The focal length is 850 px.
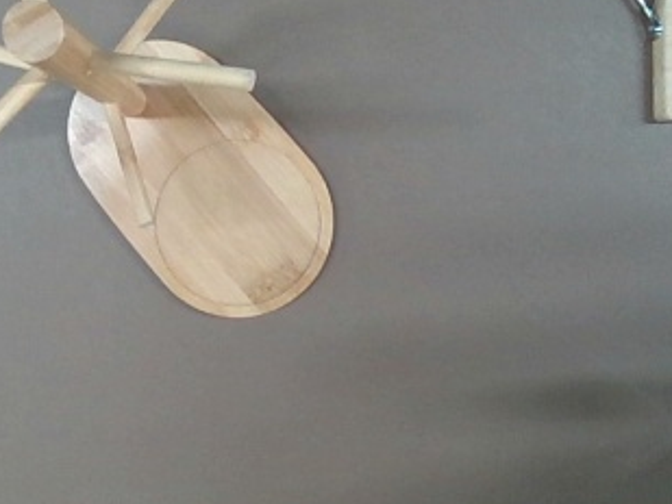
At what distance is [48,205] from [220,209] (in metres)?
0.126

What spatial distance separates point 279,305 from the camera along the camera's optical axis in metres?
0.614

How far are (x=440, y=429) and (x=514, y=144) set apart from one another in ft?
0.715

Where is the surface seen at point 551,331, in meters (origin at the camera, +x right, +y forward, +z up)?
(0.158, 0.649, -0.059)

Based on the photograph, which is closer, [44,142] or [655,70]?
[44,142]

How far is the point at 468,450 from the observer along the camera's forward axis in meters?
0.649

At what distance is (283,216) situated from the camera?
0.607 metres

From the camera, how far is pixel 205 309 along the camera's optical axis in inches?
23.81

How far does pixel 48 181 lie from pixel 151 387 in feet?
0.557

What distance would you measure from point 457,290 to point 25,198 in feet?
1.066

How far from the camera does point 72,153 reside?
594 millimetres

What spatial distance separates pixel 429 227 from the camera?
2.071 ft

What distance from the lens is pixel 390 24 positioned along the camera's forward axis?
0.616 m

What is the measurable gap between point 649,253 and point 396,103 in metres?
0.218

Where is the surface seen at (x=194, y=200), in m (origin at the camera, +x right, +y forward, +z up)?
(-0.102, 0.599, 0.037)

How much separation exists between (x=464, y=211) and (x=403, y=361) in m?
0.119

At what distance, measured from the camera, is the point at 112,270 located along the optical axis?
0.606 m

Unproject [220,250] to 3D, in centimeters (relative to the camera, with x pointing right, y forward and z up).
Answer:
(-8.4, 60.4, 0.1)

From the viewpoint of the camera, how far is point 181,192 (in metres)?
0.597

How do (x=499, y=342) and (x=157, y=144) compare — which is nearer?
(x=157, y=144)

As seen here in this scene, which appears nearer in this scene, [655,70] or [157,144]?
[157,144]
